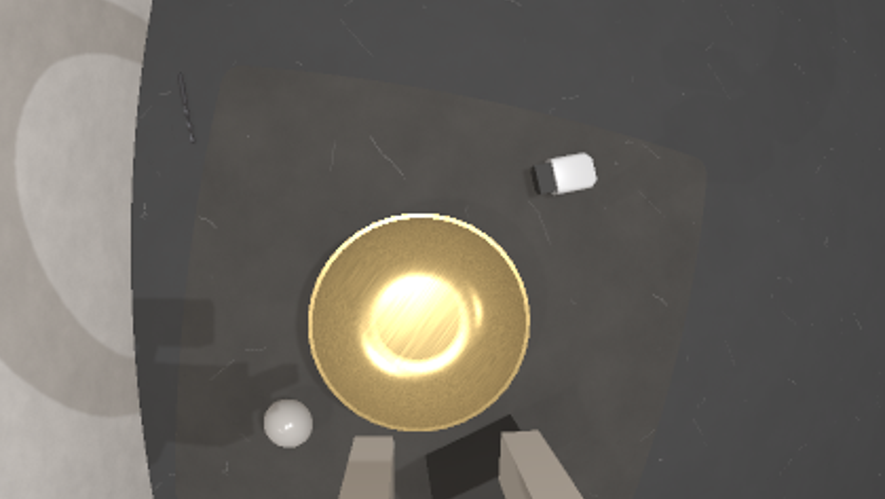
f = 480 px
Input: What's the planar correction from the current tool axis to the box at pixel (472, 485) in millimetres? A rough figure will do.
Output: right by 37, down by 114
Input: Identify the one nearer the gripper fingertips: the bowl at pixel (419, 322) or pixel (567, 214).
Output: bowl
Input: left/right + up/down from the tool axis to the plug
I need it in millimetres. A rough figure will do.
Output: right by 114, up by 108
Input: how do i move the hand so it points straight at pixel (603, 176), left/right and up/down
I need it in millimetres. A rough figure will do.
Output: right by 156, up by 110
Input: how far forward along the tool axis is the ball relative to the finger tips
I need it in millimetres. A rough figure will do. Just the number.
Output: 222
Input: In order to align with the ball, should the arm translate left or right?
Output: left
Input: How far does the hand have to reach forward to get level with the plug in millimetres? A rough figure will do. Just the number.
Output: 247
